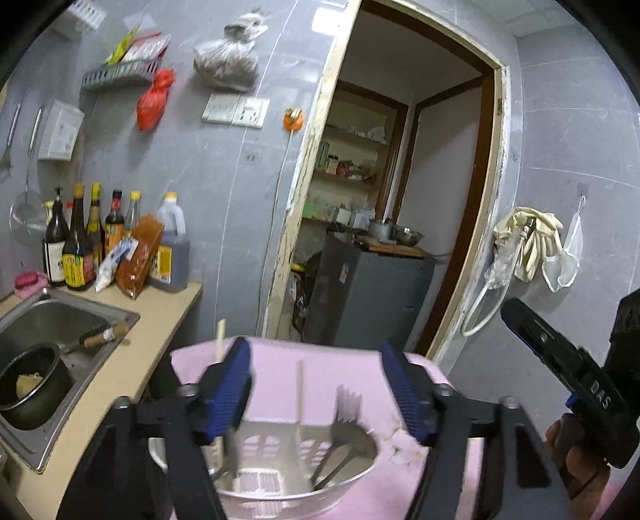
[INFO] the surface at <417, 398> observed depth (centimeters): 7.3
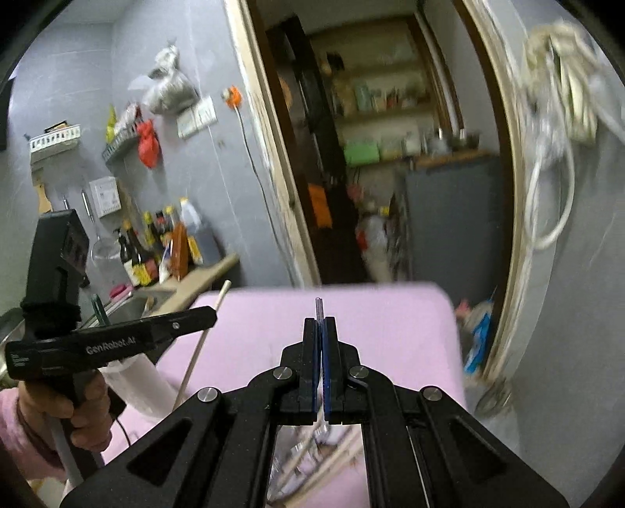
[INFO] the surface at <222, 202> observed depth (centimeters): 73.6
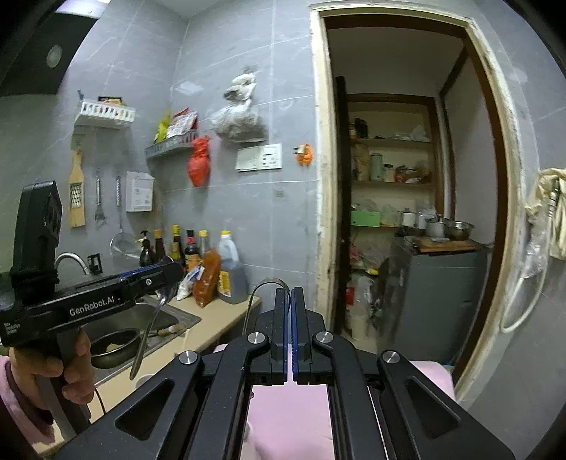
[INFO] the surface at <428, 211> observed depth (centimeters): 152.8
